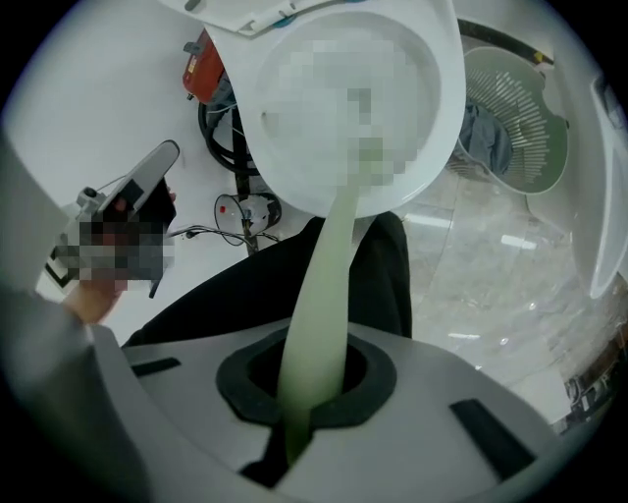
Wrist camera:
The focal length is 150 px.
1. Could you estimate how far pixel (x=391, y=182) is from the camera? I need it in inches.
7.2 in
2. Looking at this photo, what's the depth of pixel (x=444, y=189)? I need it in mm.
419 mm
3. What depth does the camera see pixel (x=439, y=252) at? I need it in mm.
515 mm
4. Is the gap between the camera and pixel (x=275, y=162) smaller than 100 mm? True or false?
False
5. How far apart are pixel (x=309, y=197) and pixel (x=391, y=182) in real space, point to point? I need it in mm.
130 mm
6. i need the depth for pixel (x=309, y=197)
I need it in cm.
24.5 cm
